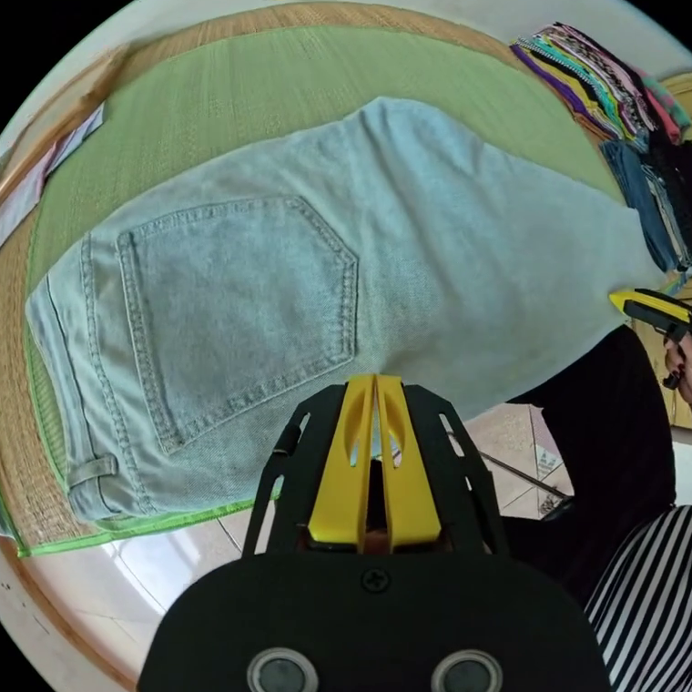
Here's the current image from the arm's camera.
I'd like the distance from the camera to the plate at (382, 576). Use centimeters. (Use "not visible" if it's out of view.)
not visible
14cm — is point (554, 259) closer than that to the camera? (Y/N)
N
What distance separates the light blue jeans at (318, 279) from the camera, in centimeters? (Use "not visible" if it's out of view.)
22.5
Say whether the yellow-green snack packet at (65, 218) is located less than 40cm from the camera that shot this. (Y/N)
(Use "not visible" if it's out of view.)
not visible
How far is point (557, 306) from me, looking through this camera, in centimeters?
26.2
